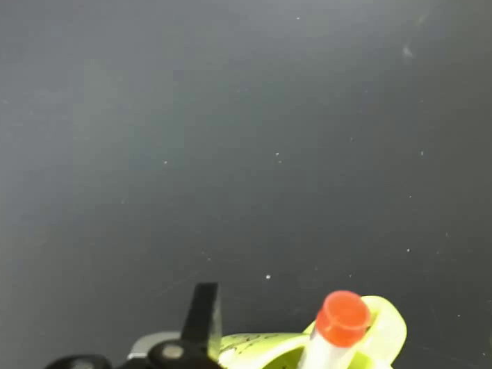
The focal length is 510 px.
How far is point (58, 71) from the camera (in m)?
0.264
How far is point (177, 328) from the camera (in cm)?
26.8
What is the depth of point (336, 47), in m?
0.334
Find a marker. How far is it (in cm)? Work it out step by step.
Location: (343, 316)
Edges: (309, 340), (350, 361)
Size in pixels = √((350 - 309)² + (361 - 340)²) = 46 px
Physical size ≈ 1.6 cm
Distance from the camera = focal length · physical size / size in pixels = 510 · 1.6 / 46 = 17.7 cm
